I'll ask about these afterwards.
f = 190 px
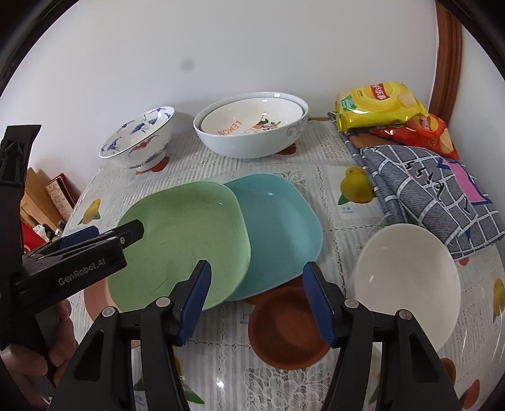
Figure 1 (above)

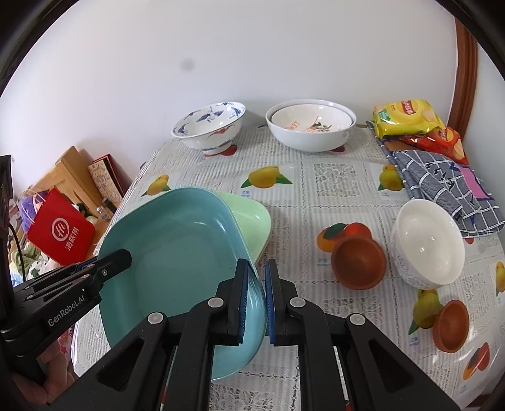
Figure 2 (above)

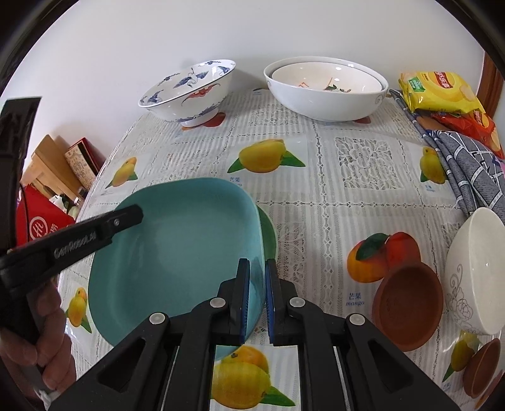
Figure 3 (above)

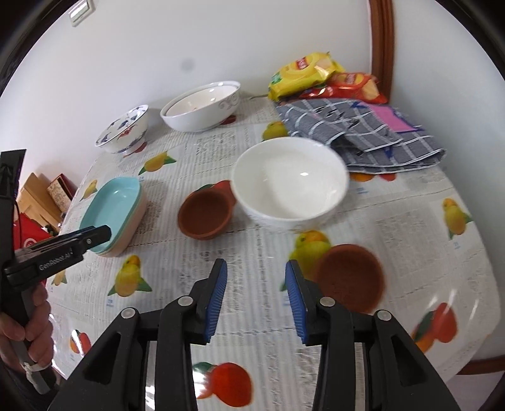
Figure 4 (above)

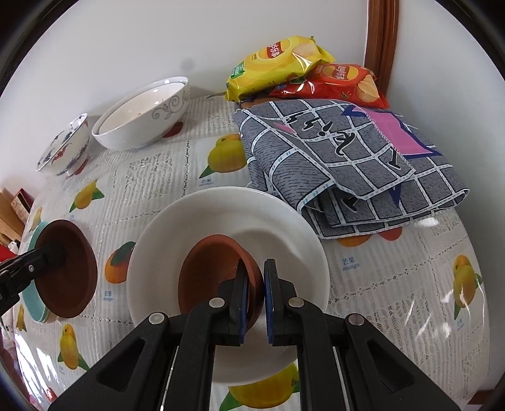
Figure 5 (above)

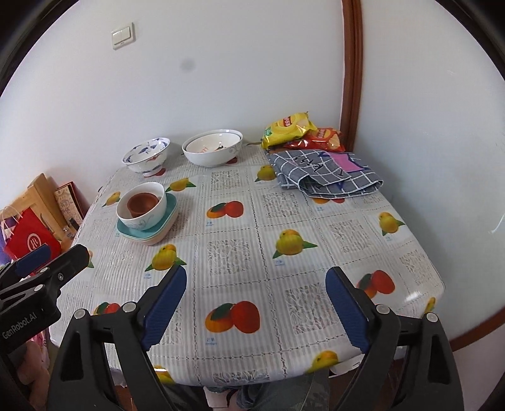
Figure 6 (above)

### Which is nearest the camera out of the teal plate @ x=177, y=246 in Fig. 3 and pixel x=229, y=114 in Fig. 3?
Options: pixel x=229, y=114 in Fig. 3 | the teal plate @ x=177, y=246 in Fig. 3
the teal plate @ x=177, y=246 in Fig. 3

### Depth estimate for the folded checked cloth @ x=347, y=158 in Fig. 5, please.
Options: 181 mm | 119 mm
181 mm

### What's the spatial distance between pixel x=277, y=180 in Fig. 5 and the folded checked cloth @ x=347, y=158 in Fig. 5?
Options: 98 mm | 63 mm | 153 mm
98 mm

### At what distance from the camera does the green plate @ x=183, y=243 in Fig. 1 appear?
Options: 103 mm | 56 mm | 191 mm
191 mm

